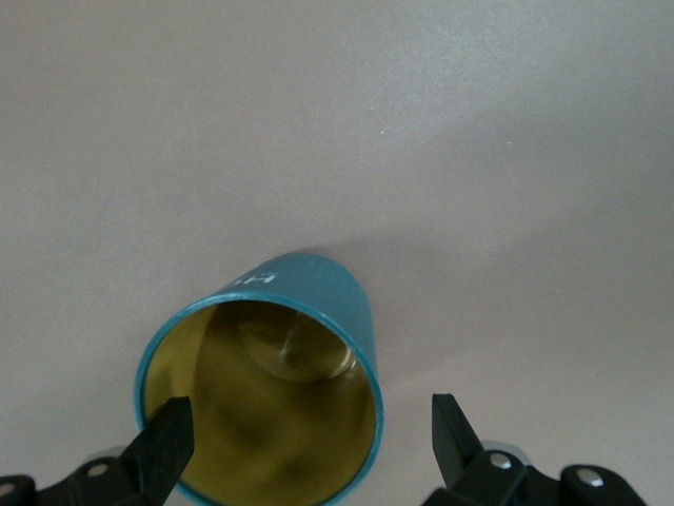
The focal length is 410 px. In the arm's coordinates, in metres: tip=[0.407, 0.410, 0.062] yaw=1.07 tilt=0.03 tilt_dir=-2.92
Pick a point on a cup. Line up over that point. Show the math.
Cup: at (264, 391)
Where the gripper would land: (321, 354)
Offset right in the picture ≈ -0.028 m
Offset up in the picture ≈ -0.012 m
Picture right, in the arm's axes = (cos(yaw), sin(yaw)) = (cos(1.07), sin(1.07)) = (0.480, 0.877)
Picture up, in the arm's axes = (-sin(yaw), cos(yaw)) = (-0.877, 0.480)
Move = offset right × picture right + offset up × picture up = -0.028 × (0.480, 0.877) + (-0.012) × (-0.877, 0.480) = (-0.003, -0.030) m
Goal = tip + move = (0.407, 0.410) + (-0.003, -0.030) = (0.404, 0.380) m
Distance to move = √((-0.003)² + (-0.030)²) = 0.030 m
Lined up to begin with (within 0.02 m)? 0.030 ≥ 0.02, so no
